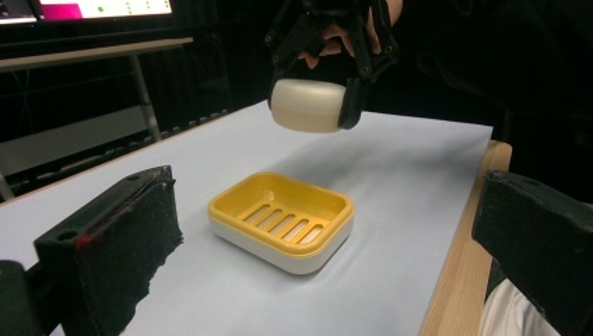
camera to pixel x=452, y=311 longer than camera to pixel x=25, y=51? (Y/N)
N
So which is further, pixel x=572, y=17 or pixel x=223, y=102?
Pixel x=223, y=102
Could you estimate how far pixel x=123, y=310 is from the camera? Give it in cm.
6.8 centimeters
